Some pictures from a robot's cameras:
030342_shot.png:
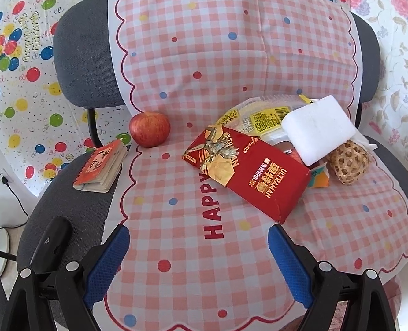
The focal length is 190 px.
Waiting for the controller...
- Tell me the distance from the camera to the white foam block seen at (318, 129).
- 20.5 centimeters.
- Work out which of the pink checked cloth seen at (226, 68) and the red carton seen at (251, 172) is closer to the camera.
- The red carton.
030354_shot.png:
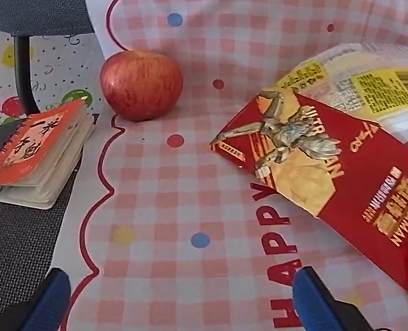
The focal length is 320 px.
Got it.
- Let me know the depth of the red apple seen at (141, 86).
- 27.4 centimeters.
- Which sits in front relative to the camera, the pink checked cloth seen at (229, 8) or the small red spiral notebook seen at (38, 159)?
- The small red spiral notebook.
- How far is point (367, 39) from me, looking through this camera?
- 29.8 centimeters.
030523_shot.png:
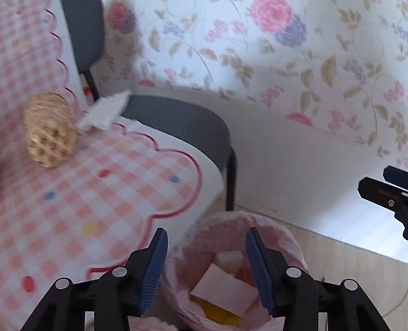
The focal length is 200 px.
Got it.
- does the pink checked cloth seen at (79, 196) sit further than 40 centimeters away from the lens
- Nope.
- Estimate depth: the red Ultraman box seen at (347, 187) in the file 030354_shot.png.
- 18.6 centimeters.
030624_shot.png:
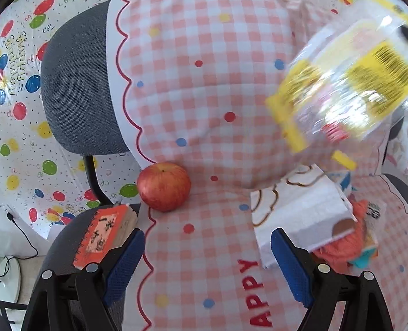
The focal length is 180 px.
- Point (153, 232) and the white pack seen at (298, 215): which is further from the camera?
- Point (153, 232).
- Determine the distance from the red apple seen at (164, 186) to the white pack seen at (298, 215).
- 17.4 centimeters.
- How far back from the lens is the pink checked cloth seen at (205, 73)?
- 20.2 centimeters.
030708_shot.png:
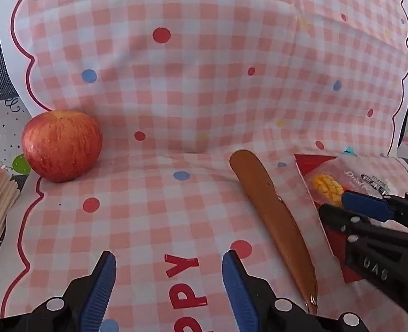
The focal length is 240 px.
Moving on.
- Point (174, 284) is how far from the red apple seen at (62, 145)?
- 14.7 centimeters.
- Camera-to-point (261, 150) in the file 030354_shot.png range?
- 23.6 centimeters.
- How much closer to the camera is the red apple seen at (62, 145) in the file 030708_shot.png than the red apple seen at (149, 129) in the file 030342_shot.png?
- 14.8 centimeters.
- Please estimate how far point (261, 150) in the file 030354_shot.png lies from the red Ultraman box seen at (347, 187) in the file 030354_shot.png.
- 7.4 centimeters.
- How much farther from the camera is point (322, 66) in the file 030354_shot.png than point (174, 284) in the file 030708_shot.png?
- 12.9 centimeters.
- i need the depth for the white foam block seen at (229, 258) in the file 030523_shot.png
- 46.2 centimeters.
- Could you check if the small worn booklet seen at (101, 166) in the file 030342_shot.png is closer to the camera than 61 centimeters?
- Yep.
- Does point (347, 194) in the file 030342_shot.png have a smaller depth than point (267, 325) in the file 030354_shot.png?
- Nope.
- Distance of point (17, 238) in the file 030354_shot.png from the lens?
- 19.1 centimeters.
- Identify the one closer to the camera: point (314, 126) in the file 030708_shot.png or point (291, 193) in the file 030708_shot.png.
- Point (291, 193) in the file 030708_shot.png.
